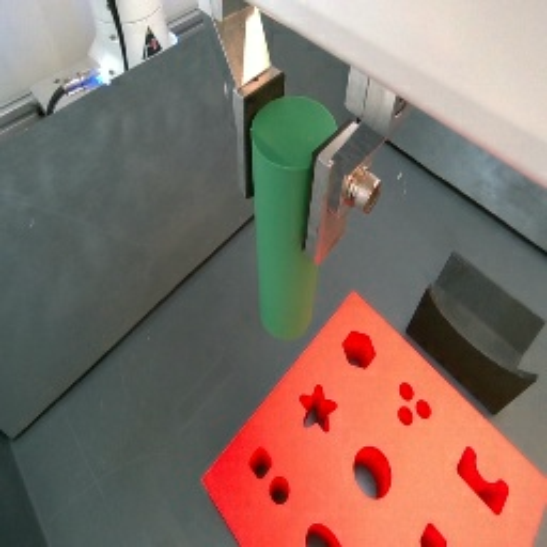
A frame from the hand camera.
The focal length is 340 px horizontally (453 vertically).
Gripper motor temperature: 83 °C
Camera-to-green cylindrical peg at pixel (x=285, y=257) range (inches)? about 6.0 in
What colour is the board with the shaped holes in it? The board with the holes is red.
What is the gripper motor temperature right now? The gripper motor temperature is 83 °C.
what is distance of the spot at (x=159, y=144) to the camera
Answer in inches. about 17.1 in
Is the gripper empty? No, it isn't.
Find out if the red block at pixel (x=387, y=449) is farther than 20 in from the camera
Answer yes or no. no
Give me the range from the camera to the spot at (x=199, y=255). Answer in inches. about 18.5 in
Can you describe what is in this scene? A gripper with metal fingers is holding a green cylinder upright above a dark grey surface. Below it is a red board with cutouts of various shapes, and a dark block with a curved face sits to the right. Part of a white machine is visible in the top left corner.
